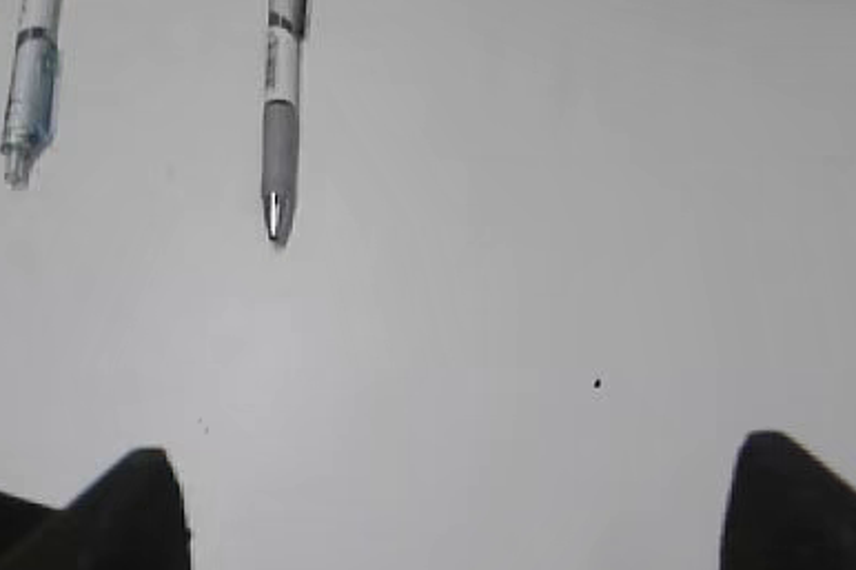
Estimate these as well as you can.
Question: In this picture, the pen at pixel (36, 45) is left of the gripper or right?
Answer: Left, I think.

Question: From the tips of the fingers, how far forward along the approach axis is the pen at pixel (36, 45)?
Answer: Still 31.8 centimeters.

